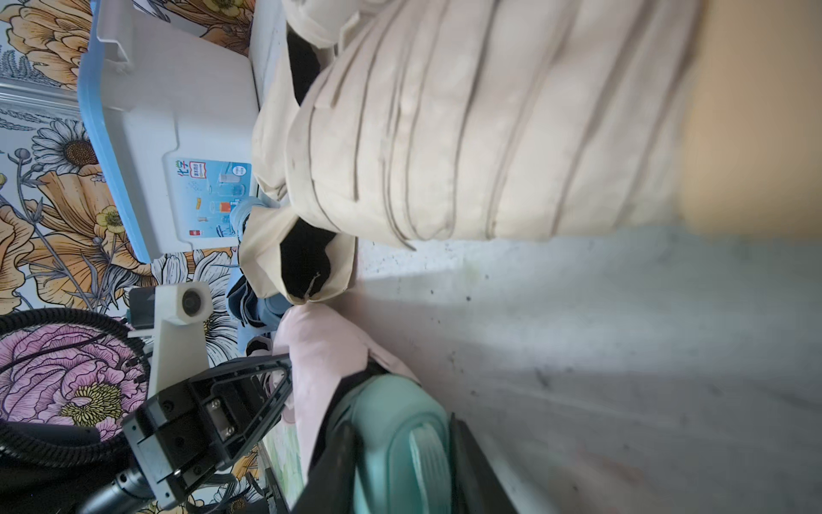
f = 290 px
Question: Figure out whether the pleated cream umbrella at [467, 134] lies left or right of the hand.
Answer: right

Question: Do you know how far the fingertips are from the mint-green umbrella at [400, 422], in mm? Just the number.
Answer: 21

